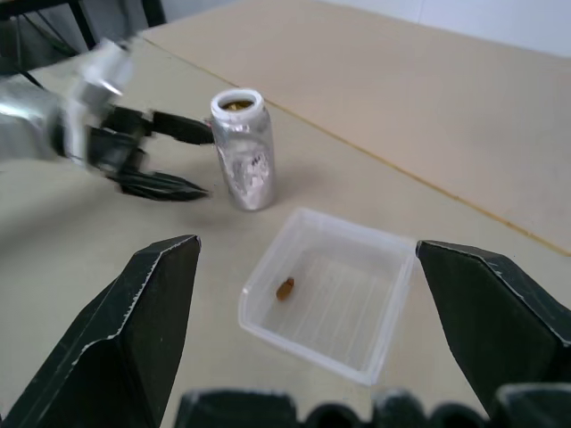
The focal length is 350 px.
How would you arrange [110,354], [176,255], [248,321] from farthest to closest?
1. [248,321]
2. [176,255]
3. [110,354]

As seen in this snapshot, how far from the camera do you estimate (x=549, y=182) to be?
0.351m

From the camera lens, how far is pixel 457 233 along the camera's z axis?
1.035 feet

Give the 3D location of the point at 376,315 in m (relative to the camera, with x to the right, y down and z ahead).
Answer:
(0.074, 0.078, 0.270)

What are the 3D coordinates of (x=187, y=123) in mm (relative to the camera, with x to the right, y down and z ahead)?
(-88, -86, 333)

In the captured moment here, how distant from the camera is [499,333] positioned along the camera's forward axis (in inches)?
2.71

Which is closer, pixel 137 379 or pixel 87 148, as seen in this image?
pixel 137 379

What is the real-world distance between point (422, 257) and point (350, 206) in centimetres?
24.6

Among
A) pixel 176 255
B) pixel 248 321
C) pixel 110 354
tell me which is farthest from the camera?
pixel 248 321

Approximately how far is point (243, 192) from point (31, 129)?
7.11 inches

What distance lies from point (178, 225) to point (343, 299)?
0.171m

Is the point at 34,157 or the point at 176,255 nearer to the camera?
the point at 176,255

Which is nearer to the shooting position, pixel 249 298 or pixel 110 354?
pixel 110 354

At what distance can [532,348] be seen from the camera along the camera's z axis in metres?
0.062

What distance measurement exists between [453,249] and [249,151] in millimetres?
243

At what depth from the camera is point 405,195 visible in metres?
0.349

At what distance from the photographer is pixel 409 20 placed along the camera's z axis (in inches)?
26.36

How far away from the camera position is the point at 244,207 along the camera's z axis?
352 mm

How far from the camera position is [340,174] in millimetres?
376

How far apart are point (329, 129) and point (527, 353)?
390 mm

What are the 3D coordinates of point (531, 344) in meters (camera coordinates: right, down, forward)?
(0.044, 0.023, 0.062)

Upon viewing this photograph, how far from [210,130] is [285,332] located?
19.7cm

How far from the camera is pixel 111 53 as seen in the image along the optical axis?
10.37 inches
